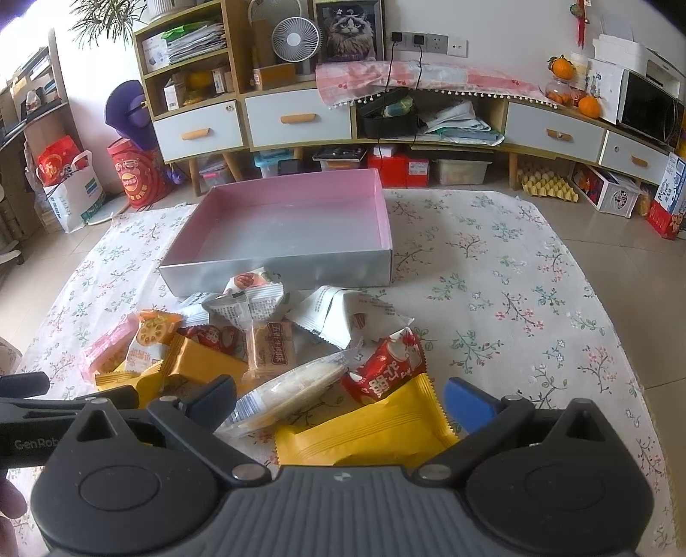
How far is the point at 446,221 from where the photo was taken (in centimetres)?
40.5

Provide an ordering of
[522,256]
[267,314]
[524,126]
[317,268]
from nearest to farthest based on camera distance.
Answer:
[267,314] → [317,268] → [522,256] → [524,126]

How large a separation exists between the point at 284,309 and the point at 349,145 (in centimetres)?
99.2

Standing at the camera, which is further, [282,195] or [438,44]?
[438,44]

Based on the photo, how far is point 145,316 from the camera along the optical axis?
25.2 centimetres

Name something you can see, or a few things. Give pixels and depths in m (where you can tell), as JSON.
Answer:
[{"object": "floral cloth", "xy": [515, 300], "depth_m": 0.301}, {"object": "clear long packet", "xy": [296, 390]}, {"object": "red packet", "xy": [386, 369], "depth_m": 0.217}, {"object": "yellow packet", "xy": [369, 433], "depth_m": 0.177}, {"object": "empty pink-lined box", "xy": [283, 223], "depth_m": 0.418}]

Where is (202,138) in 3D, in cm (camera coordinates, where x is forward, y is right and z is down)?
(98.6, -52.4, -61.1)

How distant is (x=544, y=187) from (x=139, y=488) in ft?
4.80

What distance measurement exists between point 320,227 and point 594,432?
0.38m

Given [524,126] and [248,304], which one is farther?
[524,126]

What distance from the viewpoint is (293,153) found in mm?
1081

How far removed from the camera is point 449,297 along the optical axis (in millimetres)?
309

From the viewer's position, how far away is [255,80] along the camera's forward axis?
0.88 meters

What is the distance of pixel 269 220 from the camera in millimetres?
427

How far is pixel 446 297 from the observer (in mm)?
310

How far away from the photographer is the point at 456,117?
93.9cm

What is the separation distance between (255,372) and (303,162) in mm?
993

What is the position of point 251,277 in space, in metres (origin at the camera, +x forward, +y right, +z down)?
(0.265, -0.079, -0.022)
